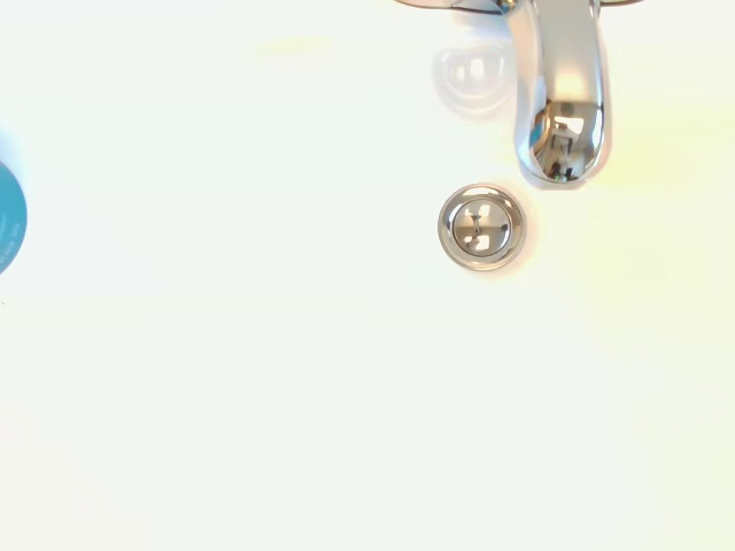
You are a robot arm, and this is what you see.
- What's the distance from my viewpoint to the spot at x=147, y=282? Give it in inches. Just the number.
= 19.1
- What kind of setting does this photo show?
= It shows a white sink basin seen from above.
- what is distance of the drain at x=482, y=225 to the camera
Give it in inches. Just the number.
= 19.0
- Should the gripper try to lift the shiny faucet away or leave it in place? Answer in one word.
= Leave
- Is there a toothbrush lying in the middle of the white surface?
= No, there is no toothbrush there.
- How far does the camera sit from the spot at x=115, y=320? Give it in inches. Just the number.
= 19.1
